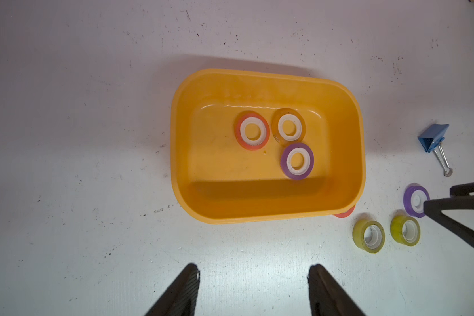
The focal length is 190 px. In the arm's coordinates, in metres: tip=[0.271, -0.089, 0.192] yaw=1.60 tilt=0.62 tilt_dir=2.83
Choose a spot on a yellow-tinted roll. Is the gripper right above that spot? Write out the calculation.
Yellow-tinted roll: pixel (368, 233)
Where the gripper would land: (221, 220)
Gap right in the image ≈ 0.240 m
Gap up in the image ≈ -0.026 m
Image right, in the arm's axes = (cos(yaw), sin(yaw)) = (cos(1.60), sin(1.60)) = (-0.029, 1.000)
Image up, in the arm's axes = (-sin(yaw), cos(yaw)) = (-1.000, -0.029)
Move = gap right * image right + gap up * image up = 0.240 * (-0.029, 1.000) + (-0.026) * (-1.000, -0.029) = (0.019, 0.241) m
Target = tip + move = (0.271, -0.089) + (0.019, 0.241) = (0.290, 0.152) m
Distance to move = sqrt(0.019^2 + 0.241^2) = 0.242 m
Lined up (within 0.02 m)? 0.242 >= 0.02, so no
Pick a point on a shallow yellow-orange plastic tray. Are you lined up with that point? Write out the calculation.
Shallow yellow-orange plastic tray: pixel (232, 185)
Where the gripper would land: (221, 220)
Gap right in the image ≈ 0.014 m
Gap up in the image ≈ 0.048 m
Image right, in the arm's axes = (cos(yaw), sin(yaw)) = (cos(1.60), sin(1.60)) = (-0.029, 1.000)
Image up, in the arm's axes = (-sin(yaw), cos(yaw)) = (-1.000, -0.029)
Move = gap right * image right + gap up * image up = 0.014 * (-0.029, 1.000) + 0.048 * (-1.000, -0.029) = (-0.048, 0.013) m
Target = tip + move = (0.271, -0.089) + (-0.048, 0.013) = (0.223, -0.076) m
Distance to move = sqrt((-0.048)^2 + 0.013^2) = 0.050 m
Lined up (within 0.02 m)? 0.050 >= 0.02, so no
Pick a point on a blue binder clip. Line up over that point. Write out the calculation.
Blue binder clip: pixel (430, 138)
Where the gripper would land: (221, 220)
Gap right in the image ≈ 0.384 m
Gap up in the image ≈ 0.130 m
Image right, in the arm's axes = (cos(yaw), sin(yaw)) = (cos(1.60), sin(1.60)) = (-0.029, 1.000)
Image up, in the arm's axes = (-sin(yaw), cos(yaw)) = (-1.000, -0.029)
Move = gap right * image right + gap up * image up = 0.384 * (-0.029, 1.000) + 0.130 * (-1.000, -0.029) = (-0.141, 0.380) m
Target = tip + move = (0.271, -0.089) + (-0.141, 0.380) = (0.130, 0.291) m
Distance to move = sqrt((-0.141)^2 + 0.380^2) = 0.405 m
Lined up to begin with (within 0.02 m)? 0.405 >= 0.02, so no
